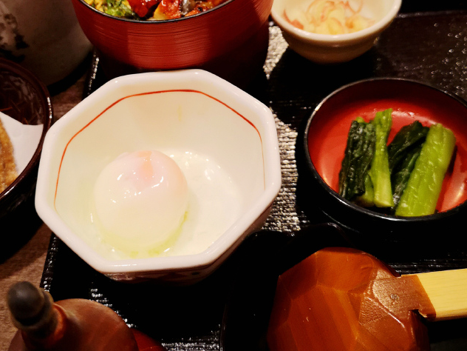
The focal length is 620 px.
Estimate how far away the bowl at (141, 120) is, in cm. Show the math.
Opposite edges: (37, 176), (281, 176)
Actual span ≈ 12.2 cm
Span in pixels = 281 − 37 = 244 px
Distance = focal length × actual span ÷ span in pixels = 620 × 12.2 ÷ 244 = 31.0 cm
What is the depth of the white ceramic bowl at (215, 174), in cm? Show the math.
Opposite edges: (37, 175), (281, 175)
Actual span ≈ 12.2 cm
Span in pixels = 281 − 37 = 244 px
Distance = focal length × actual span ÷ span in pixels = 620 × 12.2 ÷ 244 = 31.0 cm
